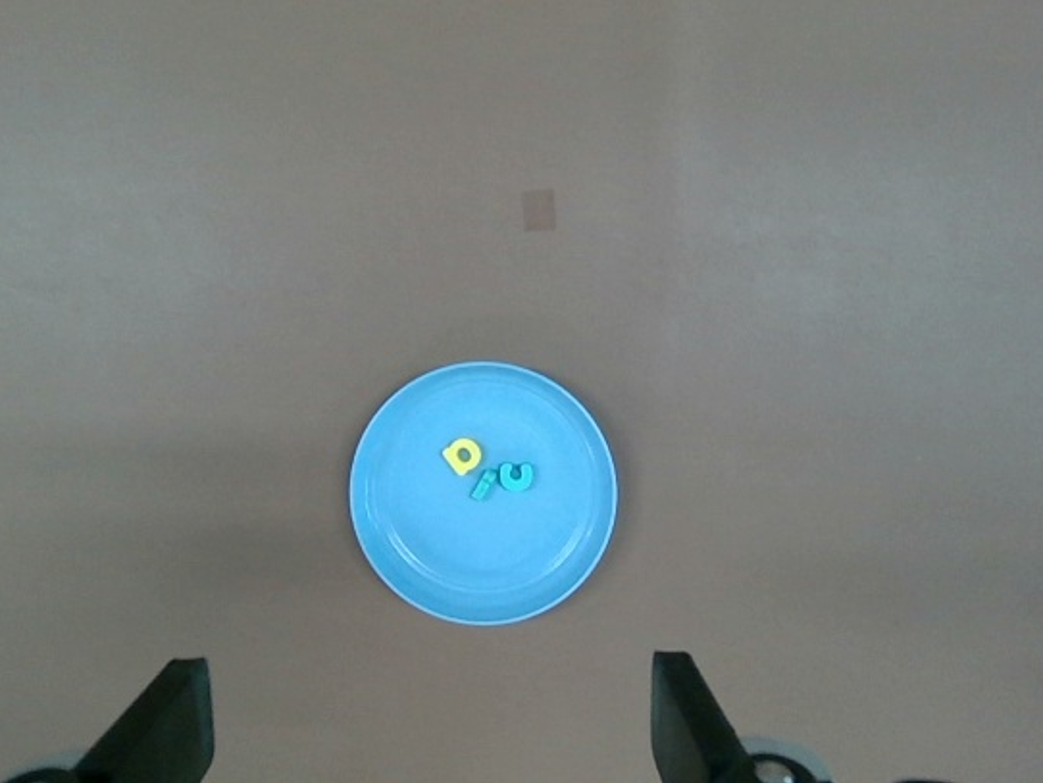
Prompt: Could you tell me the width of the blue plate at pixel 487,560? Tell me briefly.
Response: I'd estimate 197 millimetres.

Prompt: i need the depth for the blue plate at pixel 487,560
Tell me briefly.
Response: 573 millimetres or so.

